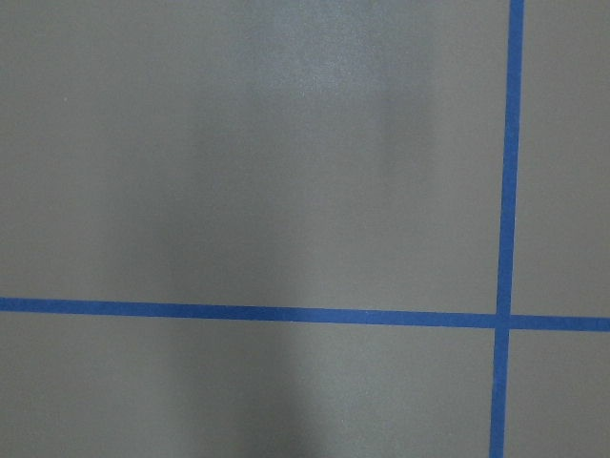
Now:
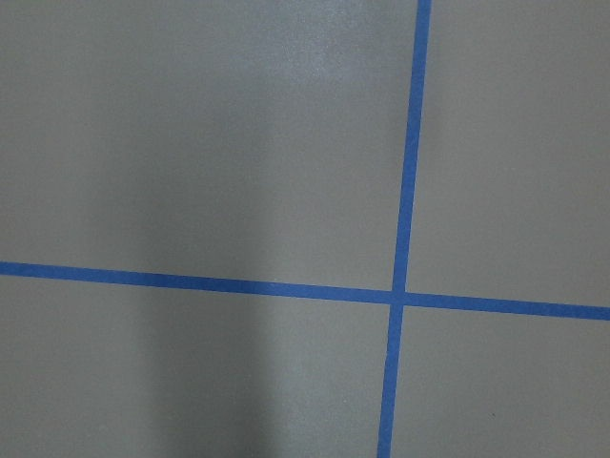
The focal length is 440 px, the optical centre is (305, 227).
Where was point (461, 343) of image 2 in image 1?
[574, 368]
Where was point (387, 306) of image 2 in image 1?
[489, 331]
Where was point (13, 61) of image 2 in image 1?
[84, 88]
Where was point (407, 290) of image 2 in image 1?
[513, 313]
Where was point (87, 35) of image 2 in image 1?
[160, 57]
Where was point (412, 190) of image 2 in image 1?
[513, 204]
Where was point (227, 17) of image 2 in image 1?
[307, 30]
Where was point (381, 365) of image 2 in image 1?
[487, 395]
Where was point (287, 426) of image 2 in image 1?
out of view
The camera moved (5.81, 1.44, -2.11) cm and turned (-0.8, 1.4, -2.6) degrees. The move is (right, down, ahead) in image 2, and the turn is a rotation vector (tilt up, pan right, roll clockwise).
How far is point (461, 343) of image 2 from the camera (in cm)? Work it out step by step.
In image 1: (574, 368)
Lens distortion: small
With the camera's turn undone = (574, 368) rotated by (0.8, -1.4, 2.6) degrees = (552, 371)
Shift in x = 552 − 461 = 91 px
Pixels from centre = 552 − 305 = 247 px
Depth = (focal length × move right − pixels from centre × move ahead) ÷ shift = (440 × 5.81 − 247 × (-2.11)) ÷ 91 = (2556.4 − (-521.17)) ÷ 91 = 3077.57 ÷ 91 = 33.8 cm
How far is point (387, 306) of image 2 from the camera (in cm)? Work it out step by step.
In image 1: (489, 331)
Lens distortion: small
With the camera's turn undone = (489, 331) rotated by (0.8, -1.4, 2.6) degrees = (471, 331)
Shift in x = 471 − 387 = 84 px
Pixels from centre = 471 − 305 = 166 px
Depth = (focal length × move right − pixels from centre × move ahead) ÷ shift = (440 × 5.81 − 166 × (-2.11)) ÷ 84 = (2556.4 − (-350.26)) ÷ 84 = 2906.66 ÷ 84 = 34.6 cm
